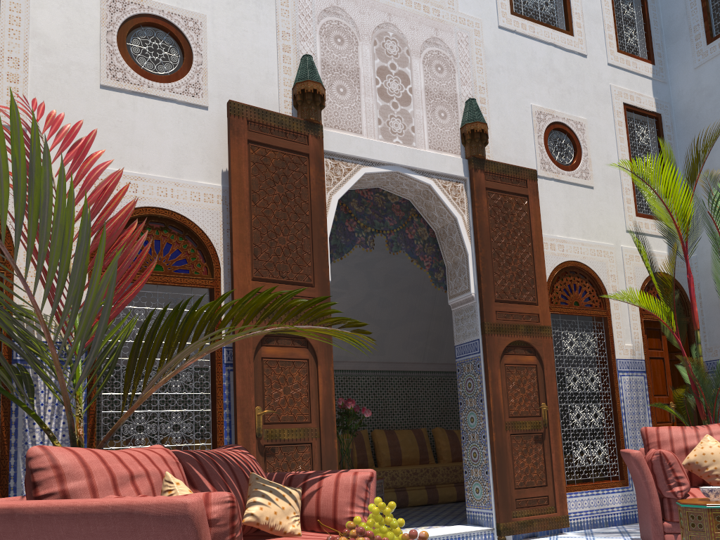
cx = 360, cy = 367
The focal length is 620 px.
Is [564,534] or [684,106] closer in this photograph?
[564,534]

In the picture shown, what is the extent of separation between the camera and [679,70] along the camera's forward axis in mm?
5283

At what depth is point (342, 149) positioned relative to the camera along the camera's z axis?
3.72 m

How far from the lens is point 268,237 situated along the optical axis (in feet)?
11.0

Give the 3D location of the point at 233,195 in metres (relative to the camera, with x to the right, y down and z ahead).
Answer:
(-0.67, -0.91, 3.25)

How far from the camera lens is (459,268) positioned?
4.15 m

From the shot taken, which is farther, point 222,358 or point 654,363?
point 654,363

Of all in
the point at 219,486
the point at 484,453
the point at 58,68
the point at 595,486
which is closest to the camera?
the point at 219,486

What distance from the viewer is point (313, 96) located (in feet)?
11.8

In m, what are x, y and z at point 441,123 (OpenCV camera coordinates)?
(0.55, -1.63, 4.12)

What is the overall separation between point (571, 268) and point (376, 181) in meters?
1.61

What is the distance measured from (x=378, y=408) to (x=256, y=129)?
11.2ft

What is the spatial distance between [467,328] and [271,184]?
160 cm

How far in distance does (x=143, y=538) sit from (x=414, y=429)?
198 inches

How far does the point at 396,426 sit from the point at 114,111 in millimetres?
4029

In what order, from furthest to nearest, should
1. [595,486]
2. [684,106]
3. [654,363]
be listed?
[684,106], [654,363], [595,486]

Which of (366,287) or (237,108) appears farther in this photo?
(366,287)

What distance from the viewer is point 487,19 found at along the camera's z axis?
446cm

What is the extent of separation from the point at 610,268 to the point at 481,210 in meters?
1.27

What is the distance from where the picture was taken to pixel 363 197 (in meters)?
4.08

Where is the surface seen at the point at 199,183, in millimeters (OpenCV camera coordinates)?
(-859, -981, 3294)

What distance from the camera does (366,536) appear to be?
1.50 meters

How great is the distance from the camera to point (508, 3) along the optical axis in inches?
180
